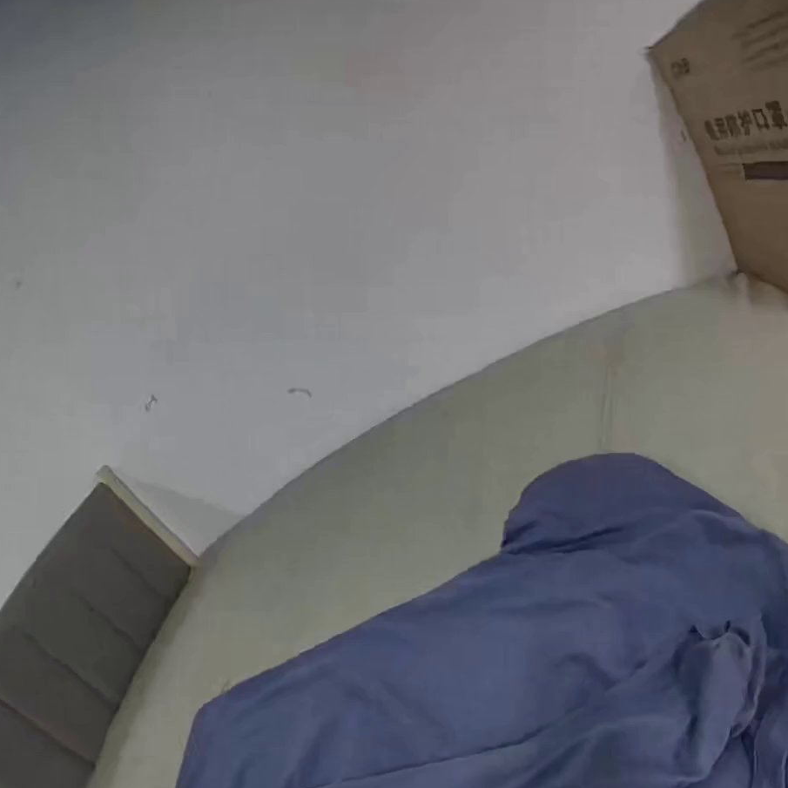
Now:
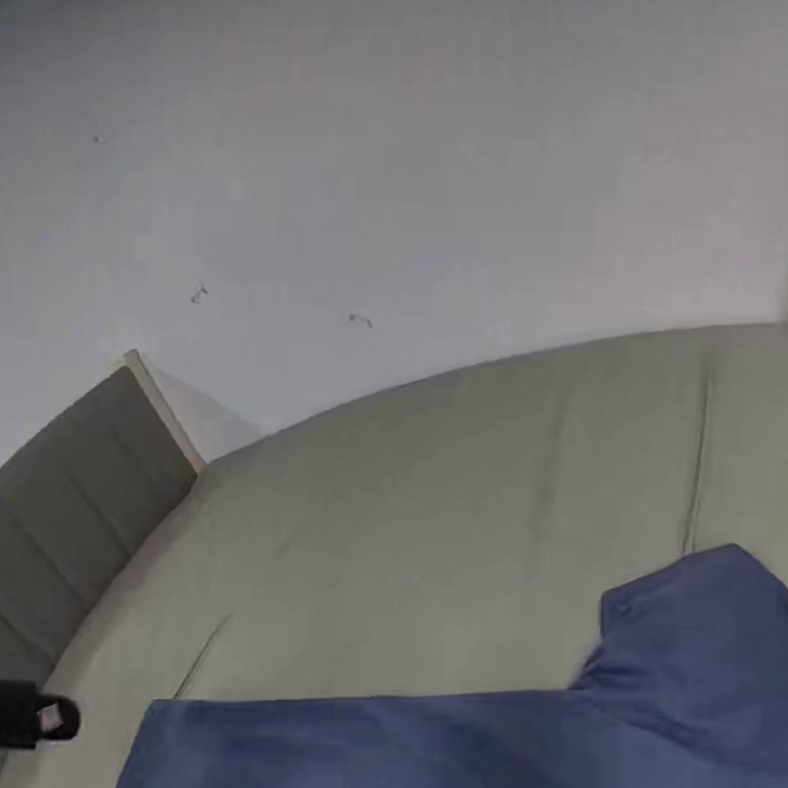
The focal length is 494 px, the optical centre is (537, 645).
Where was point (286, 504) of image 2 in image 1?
[268, 570]
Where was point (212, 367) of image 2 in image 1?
[180, 465]
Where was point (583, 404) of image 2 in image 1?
[505, 412]
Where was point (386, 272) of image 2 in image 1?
[311, 341]
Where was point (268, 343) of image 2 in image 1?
[225, 431]
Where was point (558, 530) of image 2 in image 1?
[488, 527]
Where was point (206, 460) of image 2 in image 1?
[196, 552]
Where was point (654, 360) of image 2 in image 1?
[565, 355]
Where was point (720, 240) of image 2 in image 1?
[601, 226]
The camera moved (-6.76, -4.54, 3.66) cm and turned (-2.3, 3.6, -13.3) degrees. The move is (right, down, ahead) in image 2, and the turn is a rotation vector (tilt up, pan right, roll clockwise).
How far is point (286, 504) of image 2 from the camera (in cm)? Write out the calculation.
Match in image 1: (268, 570)
Lens distortion: too large to triangulate
Estimated depth ≈ 66.5 cm
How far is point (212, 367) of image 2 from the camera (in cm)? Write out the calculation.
Match in image 1: (180, 465)
Lens distortion: too large to triangulate
Estimated depth ≈ 86.6 cm
